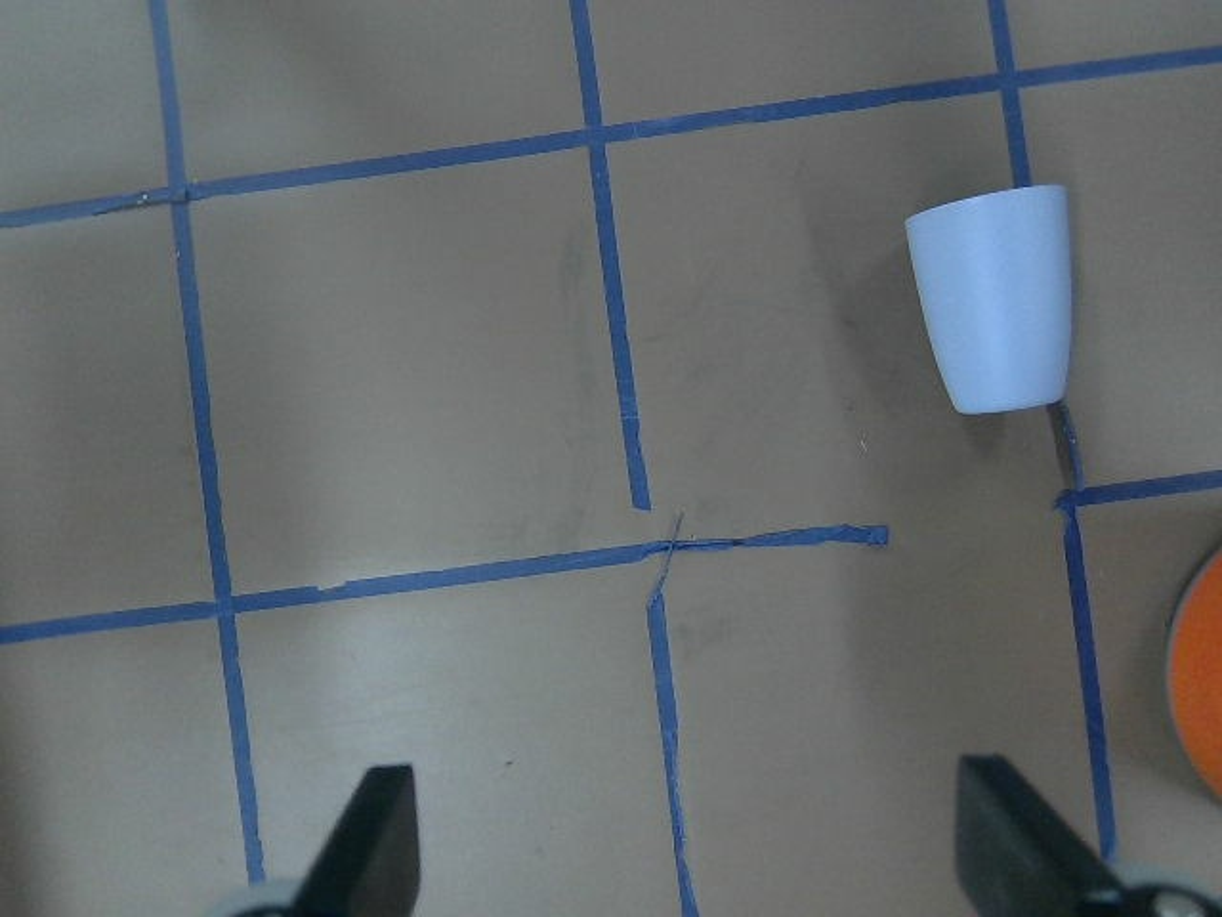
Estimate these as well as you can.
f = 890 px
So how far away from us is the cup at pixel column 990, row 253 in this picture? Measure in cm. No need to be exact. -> The range from the camera to the cup at pixel column 990, row 253 is 43 cm.
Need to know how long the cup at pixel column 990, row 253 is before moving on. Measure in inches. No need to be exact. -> The real-world length of the cup at pixel column 990, row 253 comes to approximately 4 in.
